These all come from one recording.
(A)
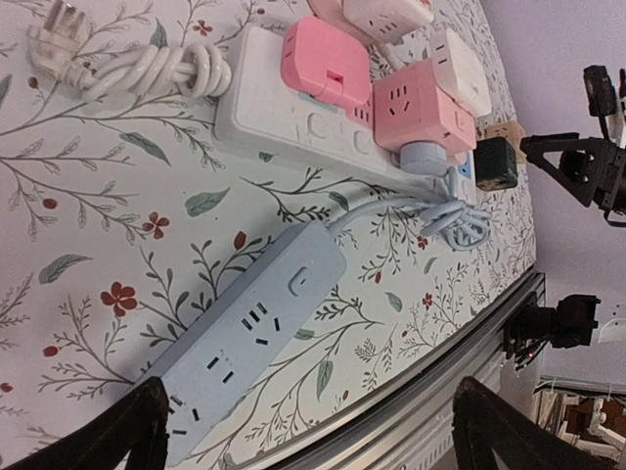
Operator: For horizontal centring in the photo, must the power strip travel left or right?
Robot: right
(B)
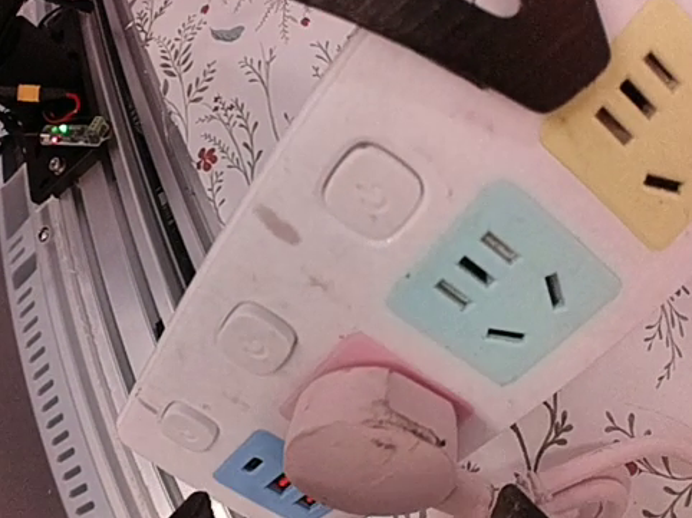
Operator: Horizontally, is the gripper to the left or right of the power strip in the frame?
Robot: left
